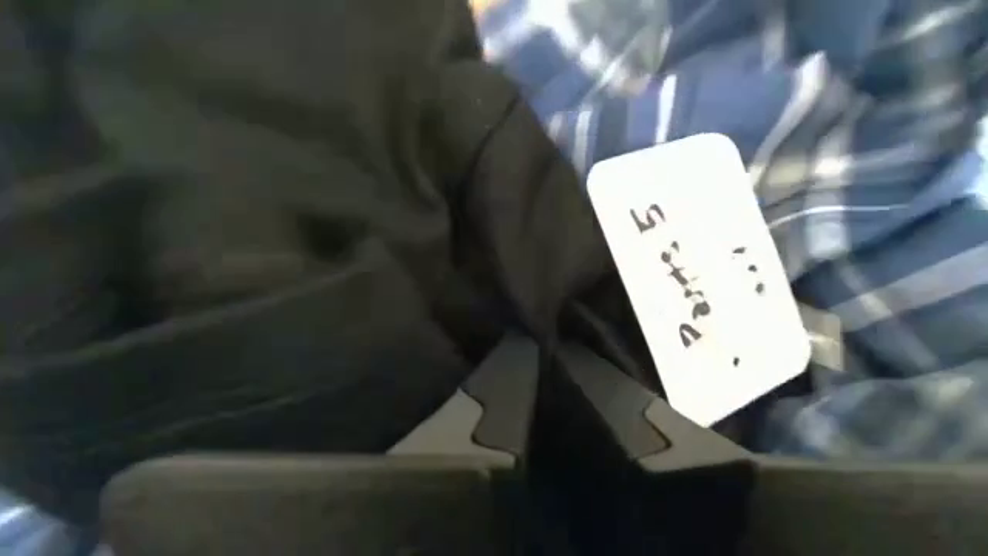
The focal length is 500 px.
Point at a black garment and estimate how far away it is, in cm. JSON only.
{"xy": [297, 209], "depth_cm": 10.8}
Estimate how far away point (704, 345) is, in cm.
10.4
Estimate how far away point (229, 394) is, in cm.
10.0
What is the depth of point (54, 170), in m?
0.100
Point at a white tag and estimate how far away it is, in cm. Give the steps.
Location: (687, 237)
Edges: (653, 147), (751, 400)
Size in the image = √((751 - 653)² + (400 - 147)²) = 271 px
True size ≈ 5.8 cm
Depth = focal length × true size / size in the image = 500 × 5.8 / 271 = 10.7 cm
